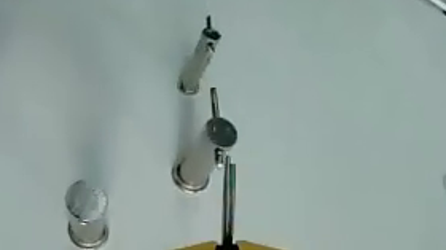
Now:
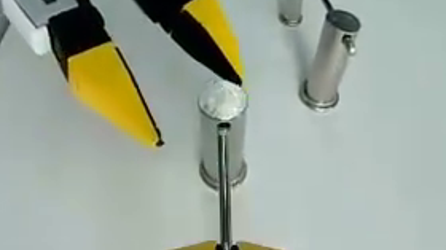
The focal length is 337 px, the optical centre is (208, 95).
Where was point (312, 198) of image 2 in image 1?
out of view
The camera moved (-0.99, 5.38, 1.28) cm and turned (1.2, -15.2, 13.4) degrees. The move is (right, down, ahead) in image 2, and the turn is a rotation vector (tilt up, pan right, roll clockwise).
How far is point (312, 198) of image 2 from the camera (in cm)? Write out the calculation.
Match in image 1: out of view, so can't triangulate
Depth ≈ 17.1 cm
